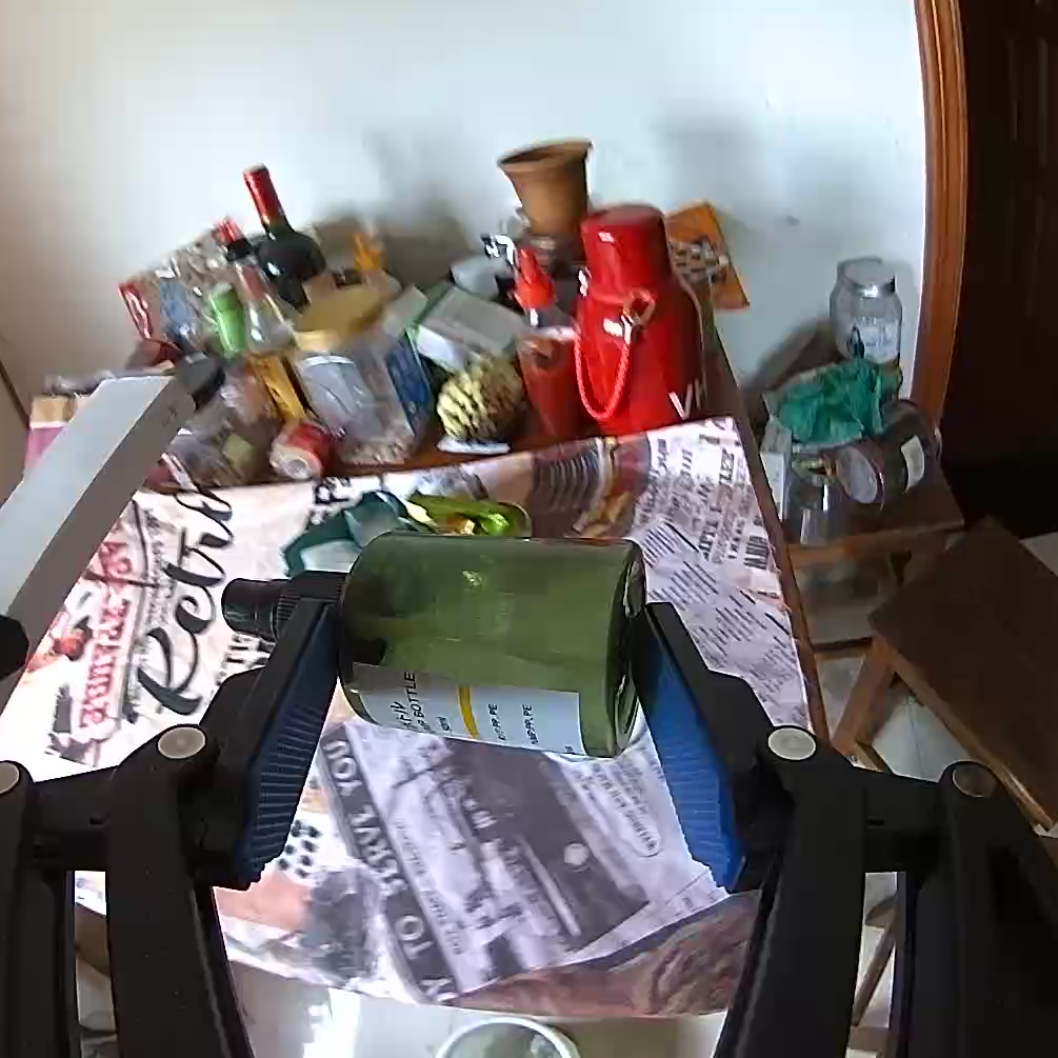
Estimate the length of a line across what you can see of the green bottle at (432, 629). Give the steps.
Physical span ≈ 3.6 cm
Edges: (428, 733), (436, 536)
Apparent span = √((436 - 428)² + (733 - 536)²) = 197 px
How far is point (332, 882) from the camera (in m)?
0.32
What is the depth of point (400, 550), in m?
0.12
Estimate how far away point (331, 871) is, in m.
0.33
